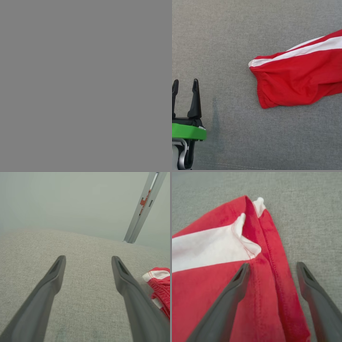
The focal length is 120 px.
how much deeper in the frame is the point at (286,185) than the stitched hem at (272,261)
(in inches)
Answer:
1.3
please estimate depth for the point at (315,307)
(in inches)
Answer:
2.6
From the camera, how far is the point at (302,201)? (in inches)
Answer:
4.8
does the point at (254,320) exceed 2 inches in distance from the camera
Answer:
yes
From this vantage point, how far off is the point at (289,318)? (in inches)
Answer:
3.5
